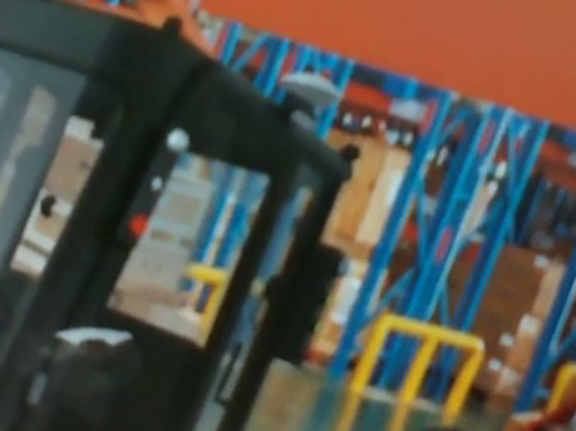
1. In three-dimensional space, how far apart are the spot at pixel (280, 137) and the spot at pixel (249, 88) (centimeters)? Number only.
1.0
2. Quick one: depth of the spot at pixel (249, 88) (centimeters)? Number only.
18.1
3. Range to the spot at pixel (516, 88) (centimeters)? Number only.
16.7
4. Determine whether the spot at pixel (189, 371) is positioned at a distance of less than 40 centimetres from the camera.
yes
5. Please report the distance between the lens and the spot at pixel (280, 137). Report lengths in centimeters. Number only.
17.9
